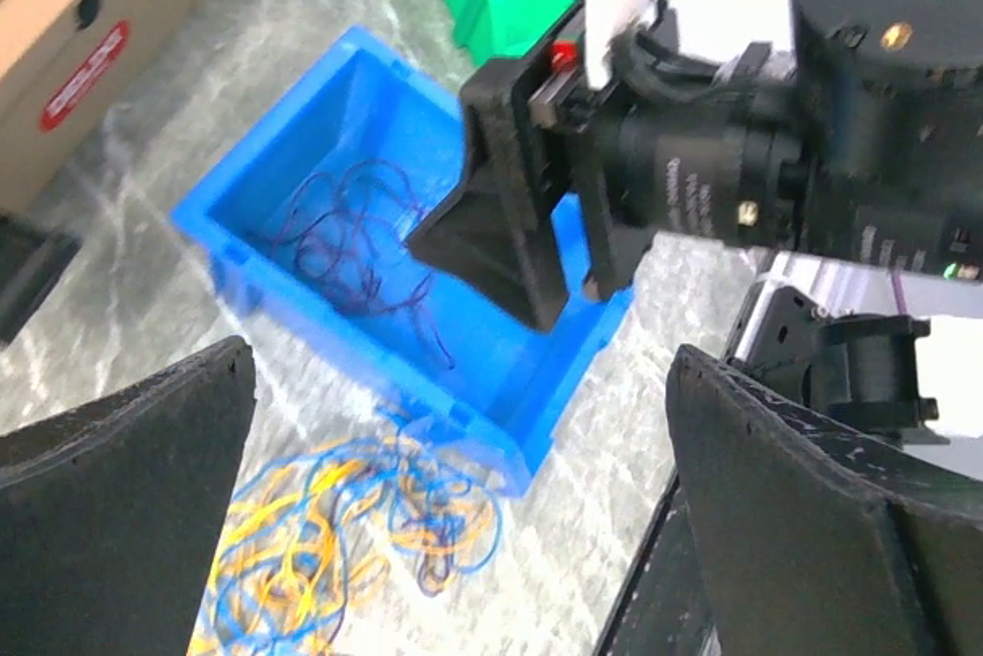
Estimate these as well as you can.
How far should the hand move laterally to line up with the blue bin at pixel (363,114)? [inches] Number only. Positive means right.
-3
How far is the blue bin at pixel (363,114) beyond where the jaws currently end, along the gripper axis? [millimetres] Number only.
276
